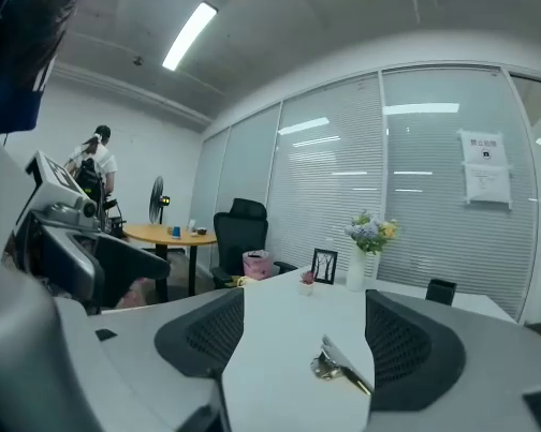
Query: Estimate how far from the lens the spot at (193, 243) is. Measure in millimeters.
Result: About 1287 mm.
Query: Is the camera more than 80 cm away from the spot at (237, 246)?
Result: Yep.
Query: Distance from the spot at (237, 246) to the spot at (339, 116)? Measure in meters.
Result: About 1.386 m.
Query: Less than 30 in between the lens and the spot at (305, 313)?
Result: Yep.
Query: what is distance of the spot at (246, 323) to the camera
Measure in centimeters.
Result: About 37.4 cm.
